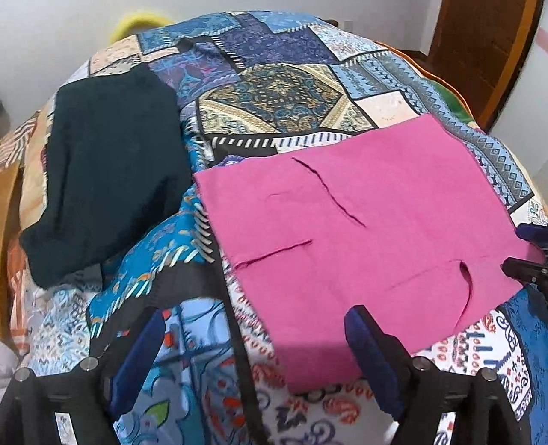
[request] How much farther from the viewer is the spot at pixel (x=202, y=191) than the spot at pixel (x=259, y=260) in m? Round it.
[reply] My estimate is 0.05 m.
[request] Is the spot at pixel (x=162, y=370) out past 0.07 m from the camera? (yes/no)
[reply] yes
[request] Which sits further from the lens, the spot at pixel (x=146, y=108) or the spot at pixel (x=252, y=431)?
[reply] Farther: the spot at pixel (x=146, y=108)
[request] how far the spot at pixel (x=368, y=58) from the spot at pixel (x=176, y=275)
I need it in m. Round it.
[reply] It's about 0.53 m.
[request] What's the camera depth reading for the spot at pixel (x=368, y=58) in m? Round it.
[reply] Approximately 0.44 m.
